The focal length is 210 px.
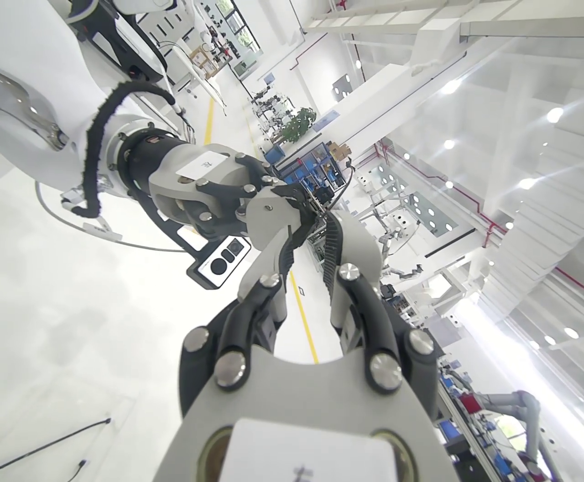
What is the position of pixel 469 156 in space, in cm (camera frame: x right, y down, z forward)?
(400.5, -172.4, 508.8)

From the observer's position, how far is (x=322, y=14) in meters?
6.54

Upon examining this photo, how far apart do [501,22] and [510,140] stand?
202.6 cm

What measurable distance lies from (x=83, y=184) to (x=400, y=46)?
700.0cm

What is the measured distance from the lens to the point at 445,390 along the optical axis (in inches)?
94.77

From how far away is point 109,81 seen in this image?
175.7cm

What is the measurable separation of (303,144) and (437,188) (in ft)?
13.88

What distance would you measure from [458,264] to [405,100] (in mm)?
4903

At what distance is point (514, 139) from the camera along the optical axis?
3982 millimetres

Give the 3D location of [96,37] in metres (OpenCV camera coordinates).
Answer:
(-1.919, -1.699, 1.811)

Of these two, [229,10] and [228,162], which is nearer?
[228,162]

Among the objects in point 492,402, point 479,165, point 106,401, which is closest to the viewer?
point 106,401

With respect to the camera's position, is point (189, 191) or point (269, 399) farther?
point (189, 191)

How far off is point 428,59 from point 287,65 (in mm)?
4226

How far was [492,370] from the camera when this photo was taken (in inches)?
187.33

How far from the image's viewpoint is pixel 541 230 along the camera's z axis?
3837 millimetres

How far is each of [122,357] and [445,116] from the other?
6.96 m

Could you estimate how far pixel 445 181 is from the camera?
19.595 ft

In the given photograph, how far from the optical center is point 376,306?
7.4 centimetres

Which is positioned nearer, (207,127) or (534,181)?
(207,127)

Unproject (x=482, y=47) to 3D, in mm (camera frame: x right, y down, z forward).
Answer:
(3534, -3625, 4129)

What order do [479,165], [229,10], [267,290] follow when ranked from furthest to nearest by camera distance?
[229,10] → [479,165] → [267,290]

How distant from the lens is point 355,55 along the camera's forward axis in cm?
663.2
